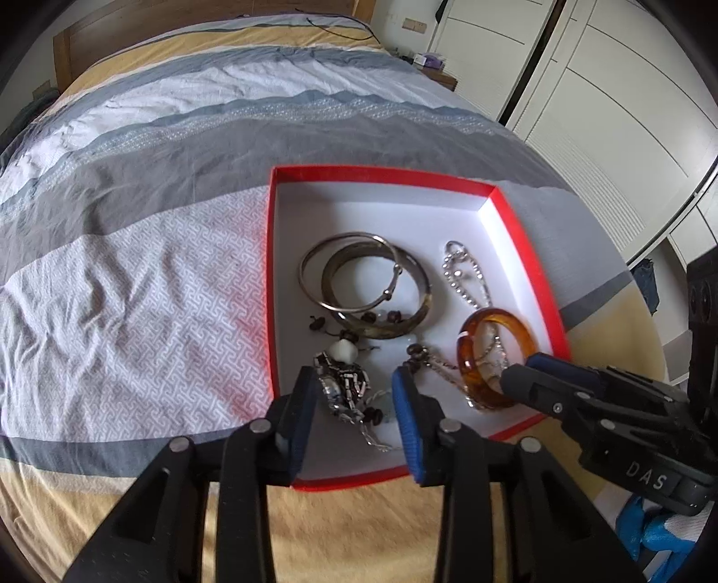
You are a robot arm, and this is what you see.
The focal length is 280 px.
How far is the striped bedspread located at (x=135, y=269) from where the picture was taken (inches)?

6.4 inches

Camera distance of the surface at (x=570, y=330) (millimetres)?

209 millimetres

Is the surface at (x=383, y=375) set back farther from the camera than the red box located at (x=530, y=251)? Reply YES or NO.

NO

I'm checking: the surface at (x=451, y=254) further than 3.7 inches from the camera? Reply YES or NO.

YES

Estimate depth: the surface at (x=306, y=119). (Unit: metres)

0.298 metres

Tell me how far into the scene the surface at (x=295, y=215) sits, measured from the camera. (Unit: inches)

8.0 inches

